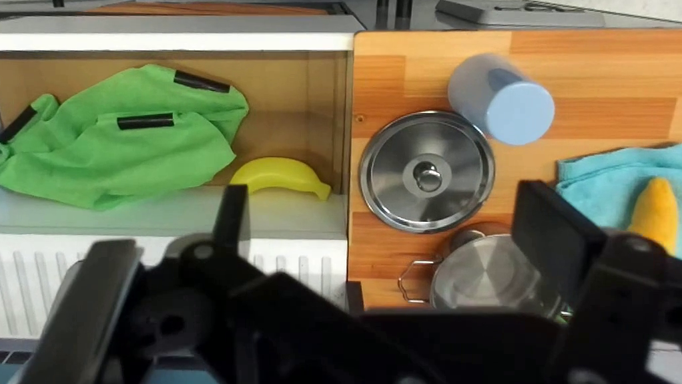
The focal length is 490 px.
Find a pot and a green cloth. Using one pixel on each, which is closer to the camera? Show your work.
Pot: at (484, 268), depth ≈ 37.0 cm
Green cloth: at (121, 158), depth ≈ 44.9 cm
Compare the depths: 37.0 < 44.9
Closer to the camera: pot
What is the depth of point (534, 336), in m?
0.081
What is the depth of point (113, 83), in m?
0.446
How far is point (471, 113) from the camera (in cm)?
30.7
